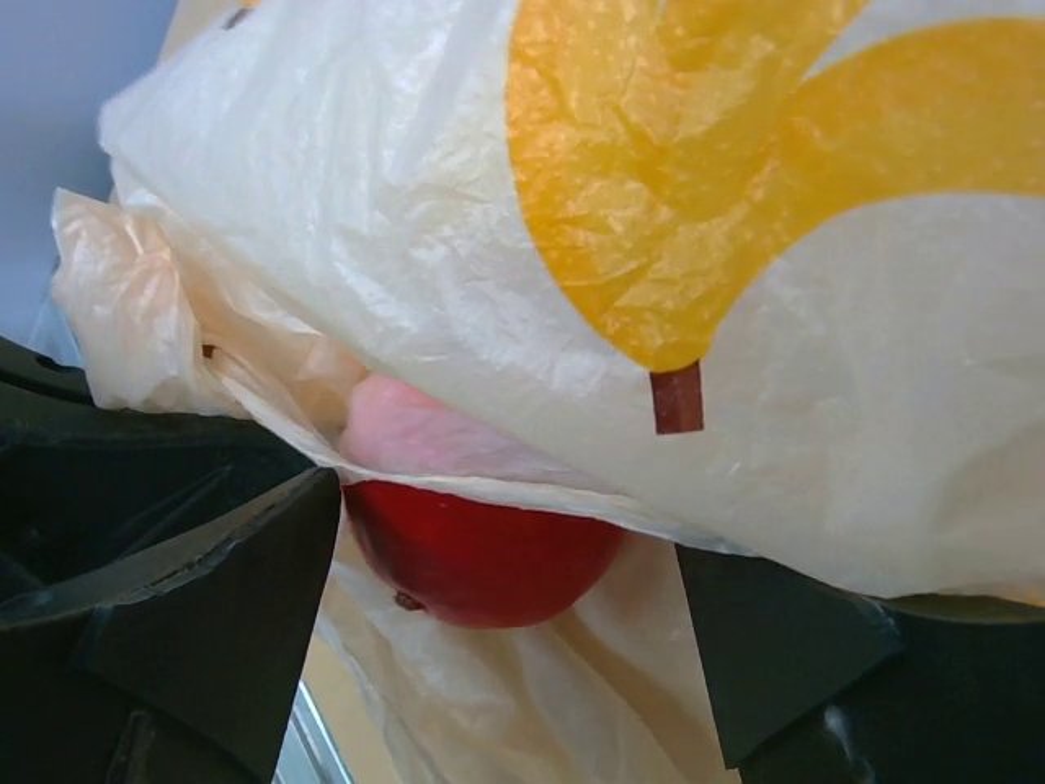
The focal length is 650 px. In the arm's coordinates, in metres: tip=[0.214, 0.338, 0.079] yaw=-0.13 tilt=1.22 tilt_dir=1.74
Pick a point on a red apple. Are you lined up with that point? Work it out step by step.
Red apple: pixel (482, 557)
Going straight down, the gripper lands at: (503, 480)
Offset right in the picture ≈ 0.007 m, ignoring height (the point only appears left of the landing spot because of the viewpoint)
Offset up in the picture ≈ -0.017 m
Picture right, in the arm's axes = (cos(yaw), sin(yaw)) = (cos(-0.13), sin(-0.13)) = (0.992, -0.130)
Picture up, in the arm's axes = (-sin(yaw), cos(yaw)) = (0.130, 0.992)
Move = offset right × picture right + offset up × picture up = 0.007 × (0.992, -0.130) + (-0.017) × (0.130, 0.992) = (0.005, -0.018) m
Target = tip + move = (0.214, 0.338) + (0.005, -0.018) = (0.219, 0.320) m
Distance to move = √(0.005² + (-0.018)²) = 0.019 m
Lined up (within 0.02 m)? 0.019 < 0.02, so yes
